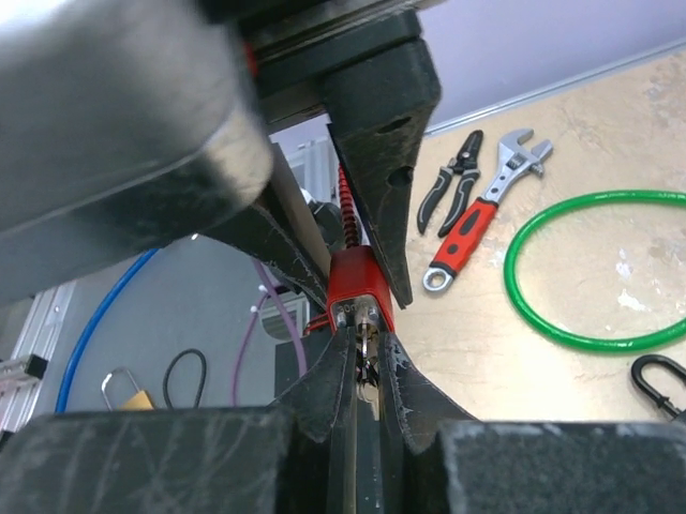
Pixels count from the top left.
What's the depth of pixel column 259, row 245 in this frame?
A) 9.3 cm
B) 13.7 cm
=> B) 13.7 cm
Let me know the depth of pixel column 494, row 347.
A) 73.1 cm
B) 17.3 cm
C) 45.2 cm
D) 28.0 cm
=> C) 45.2 cm
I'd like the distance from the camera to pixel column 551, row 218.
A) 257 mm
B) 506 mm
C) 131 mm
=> B) 506 mm
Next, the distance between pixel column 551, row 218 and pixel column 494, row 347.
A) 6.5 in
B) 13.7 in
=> A) 6.5 in
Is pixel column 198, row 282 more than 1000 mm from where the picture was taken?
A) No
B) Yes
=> A) No
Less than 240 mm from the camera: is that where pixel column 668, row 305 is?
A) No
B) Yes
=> A) No
